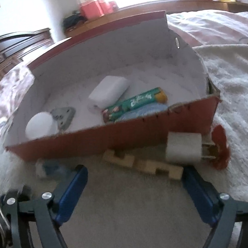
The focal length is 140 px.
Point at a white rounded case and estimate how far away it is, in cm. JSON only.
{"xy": [109, 89], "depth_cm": 17.2}
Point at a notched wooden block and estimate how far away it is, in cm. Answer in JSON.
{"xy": [142, 164], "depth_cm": 12.1}
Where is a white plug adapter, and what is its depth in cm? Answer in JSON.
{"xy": [182, 147], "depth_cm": 10.2}
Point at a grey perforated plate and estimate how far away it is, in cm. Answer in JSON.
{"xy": [63, 115], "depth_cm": 19.2}
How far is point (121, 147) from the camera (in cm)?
13.4
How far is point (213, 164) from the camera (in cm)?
10.8
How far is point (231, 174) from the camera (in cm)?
9.8
